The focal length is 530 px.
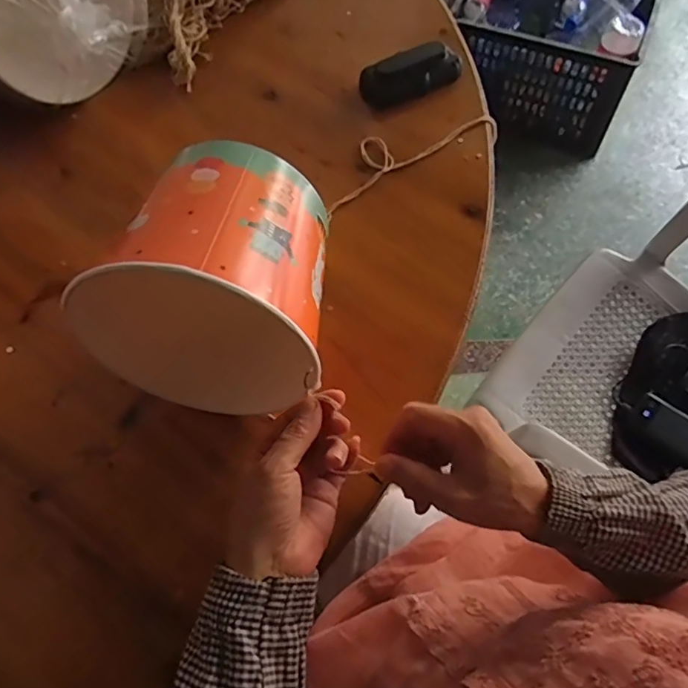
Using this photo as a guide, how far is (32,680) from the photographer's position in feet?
1.099

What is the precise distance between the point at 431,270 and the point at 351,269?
7.2 centimetres

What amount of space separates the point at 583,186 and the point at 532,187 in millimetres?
146

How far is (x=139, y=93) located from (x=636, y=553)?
63.7 cm

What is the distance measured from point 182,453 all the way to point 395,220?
27.8 centimetres

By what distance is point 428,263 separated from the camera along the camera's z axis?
18.83 inches

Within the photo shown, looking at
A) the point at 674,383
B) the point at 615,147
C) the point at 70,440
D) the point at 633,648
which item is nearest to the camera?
the point at 633,648

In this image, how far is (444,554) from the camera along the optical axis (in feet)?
1.658

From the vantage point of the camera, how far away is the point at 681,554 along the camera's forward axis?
317 millimetres

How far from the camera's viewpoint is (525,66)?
1414mm

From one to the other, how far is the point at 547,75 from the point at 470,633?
145.3 cm

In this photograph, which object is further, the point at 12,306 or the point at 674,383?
the point at 674,383

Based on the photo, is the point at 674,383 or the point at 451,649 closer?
the point at 451,649

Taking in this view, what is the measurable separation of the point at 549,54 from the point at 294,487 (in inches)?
56.26

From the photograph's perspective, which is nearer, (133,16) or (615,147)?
(133,16)

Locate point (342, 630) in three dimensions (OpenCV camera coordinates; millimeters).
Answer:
(-1, 236, 419)

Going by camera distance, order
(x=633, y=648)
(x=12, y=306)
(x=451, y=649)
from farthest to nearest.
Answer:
(x=12, y=306) > (x=451, y=649) > (x=633, y=648)

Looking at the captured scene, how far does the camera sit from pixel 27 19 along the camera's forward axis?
50.2 cm

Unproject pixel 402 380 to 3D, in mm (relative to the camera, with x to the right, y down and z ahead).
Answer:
(48, 30, 427)

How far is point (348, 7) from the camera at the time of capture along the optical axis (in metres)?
0.654

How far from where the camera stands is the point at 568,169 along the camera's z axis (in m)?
1.489

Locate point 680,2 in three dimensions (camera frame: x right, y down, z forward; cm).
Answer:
(110.2, -111.0, 176.6)

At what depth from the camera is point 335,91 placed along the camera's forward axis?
59.0cm
